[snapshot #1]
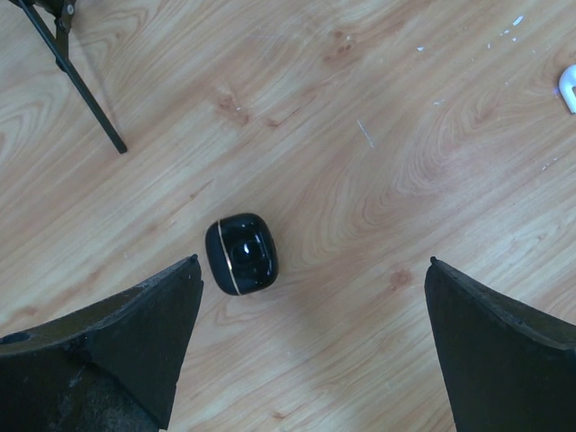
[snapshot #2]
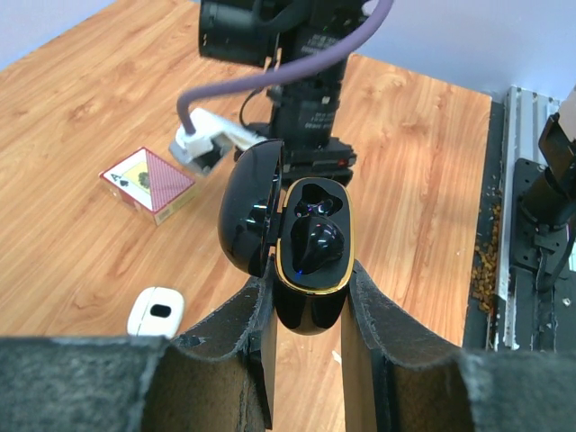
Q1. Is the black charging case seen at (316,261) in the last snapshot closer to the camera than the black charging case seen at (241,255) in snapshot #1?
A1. Yes

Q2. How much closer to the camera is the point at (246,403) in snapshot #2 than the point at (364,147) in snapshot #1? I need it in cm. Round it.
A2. 21 centimetres

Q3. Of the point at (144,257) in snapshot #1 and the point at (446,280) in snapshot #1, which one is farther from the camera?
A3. The point at (144,257) in snapshot #1

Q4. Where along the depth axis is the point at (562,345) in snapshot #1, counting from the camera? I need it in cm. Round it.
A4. 7 centimetres

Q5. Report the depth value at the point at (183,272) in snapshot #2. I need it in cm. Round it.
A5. 42 centimetres

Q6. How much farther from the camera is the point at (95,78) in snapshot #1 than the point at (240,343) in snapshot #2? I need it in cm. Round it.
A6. 22 centimetres

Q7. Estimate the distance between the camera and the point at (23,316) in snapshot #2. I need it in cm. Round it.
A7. 38 centimetres

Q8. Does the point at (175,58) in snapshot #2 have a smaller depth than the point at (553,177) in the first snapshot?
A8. No

